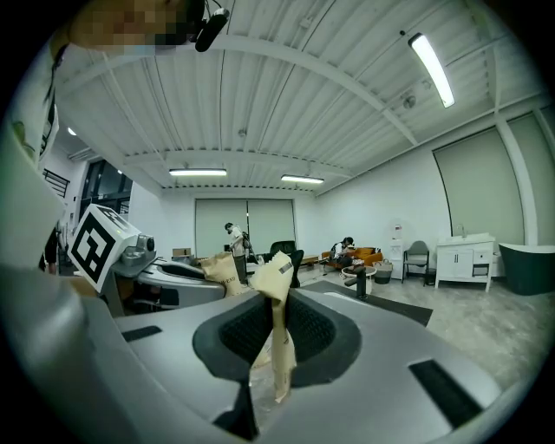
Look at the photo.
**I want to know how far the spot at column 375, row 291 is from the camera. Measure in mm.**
2027 mm

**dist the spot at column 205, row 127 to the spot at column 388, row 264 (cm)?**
441.1 cm

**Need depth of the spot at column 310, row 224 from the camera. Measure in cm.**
527.3 cm

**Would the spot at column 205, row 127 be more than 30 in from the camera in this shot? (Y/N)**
Y

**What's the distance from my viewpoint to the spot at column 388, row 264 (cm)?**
227.1 cm

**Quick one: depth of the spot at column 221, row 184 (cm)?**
408.3 cm

